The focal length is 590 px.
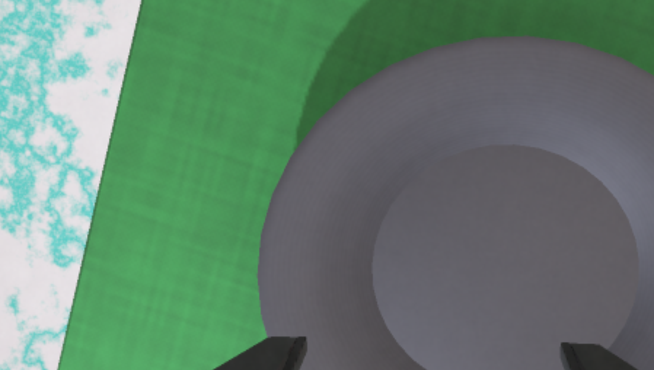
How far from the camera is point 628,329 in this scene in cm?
19.4

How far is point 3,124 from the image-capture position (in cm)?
133.0

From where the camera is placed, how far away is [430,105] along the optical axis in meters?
0.182

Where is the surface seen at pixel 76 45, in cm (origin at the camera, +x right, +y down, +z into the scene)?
(-47.5, -27.5, 125.1)

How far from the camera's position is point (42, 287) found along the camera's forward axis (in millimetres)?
1415

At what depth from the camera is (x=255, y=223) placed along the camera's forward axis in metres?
0.219

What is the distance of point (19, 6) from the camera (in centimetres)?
125.5

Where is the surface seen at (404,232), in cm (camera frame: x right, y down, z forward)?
(2.7, 1.6, 20.4)

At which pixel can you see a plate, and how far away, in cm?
(506, 260), 19.8 cm

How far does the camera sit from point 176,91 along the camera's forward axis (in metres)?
0.212

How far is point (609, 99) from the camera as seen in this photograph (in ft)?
0.549
